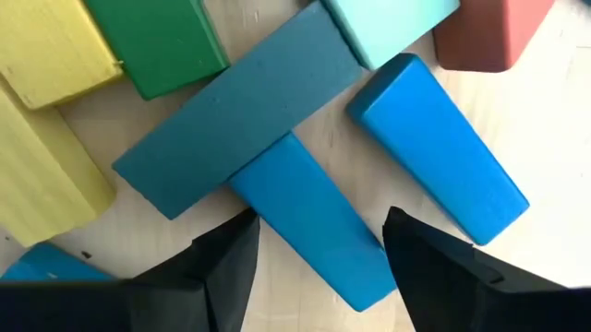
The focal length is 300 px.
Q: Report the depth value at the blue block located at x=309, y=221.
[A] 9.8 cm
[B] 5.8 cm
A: A
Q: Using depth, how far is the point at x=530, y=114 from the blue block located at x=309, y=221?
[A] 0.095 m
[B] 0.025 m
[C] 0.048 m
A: A
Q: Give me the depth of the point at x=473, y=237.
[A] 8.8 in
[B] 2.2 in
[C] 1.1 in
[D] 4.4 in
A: D
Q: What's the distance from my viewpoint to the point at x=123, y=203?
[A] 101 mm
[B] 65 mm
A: A
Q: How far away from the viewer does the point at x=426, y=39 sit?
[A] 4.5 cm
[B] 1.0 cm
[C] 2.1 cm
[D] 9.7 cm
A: D
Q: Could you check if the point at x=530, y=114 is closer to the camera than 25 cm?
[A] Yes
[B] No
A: A
